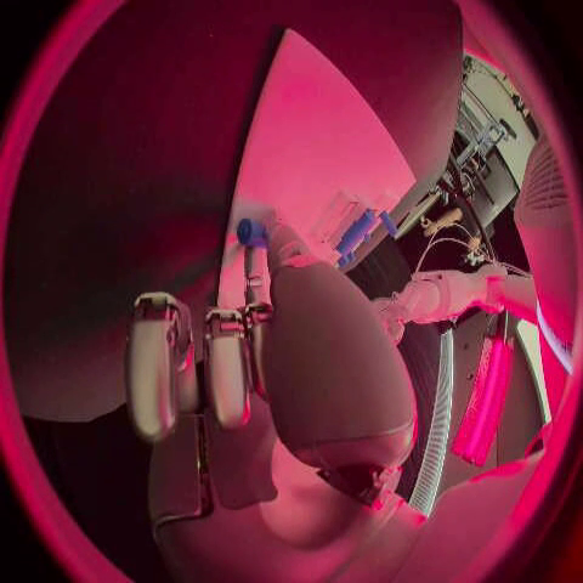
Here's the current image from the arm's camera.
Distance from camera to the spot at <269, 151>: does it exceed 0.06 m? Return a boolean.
True
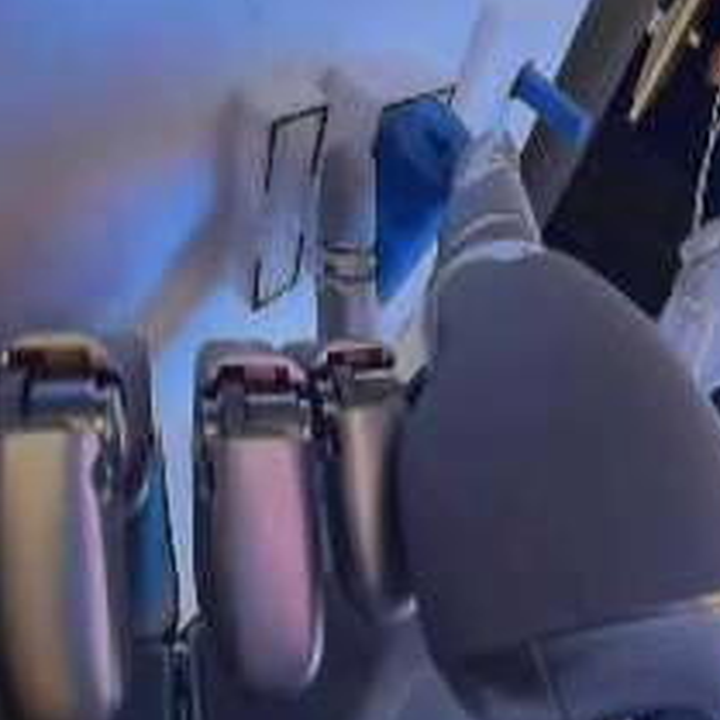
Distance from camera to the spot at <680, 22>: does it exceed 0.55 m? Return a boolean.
True
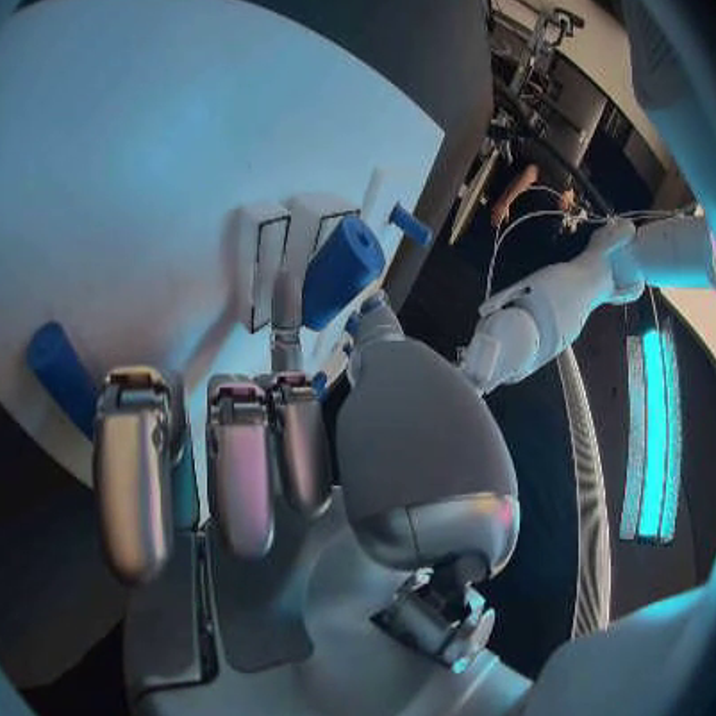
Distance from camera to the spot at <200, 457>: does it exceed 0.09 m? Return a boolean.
True
